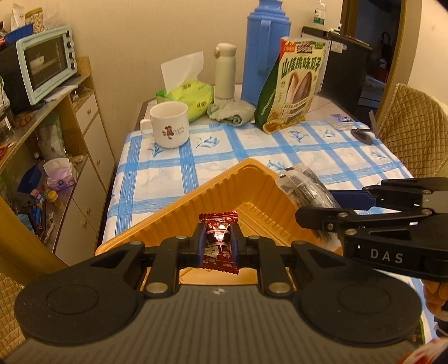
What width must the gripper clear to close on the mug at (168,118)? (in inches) 4.1in
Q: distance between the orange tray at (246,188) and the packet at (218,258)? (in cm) 21.3cm
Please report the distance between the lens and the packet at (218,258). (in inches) 5.3in
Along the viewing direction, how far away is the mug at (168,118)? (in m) 0.397m
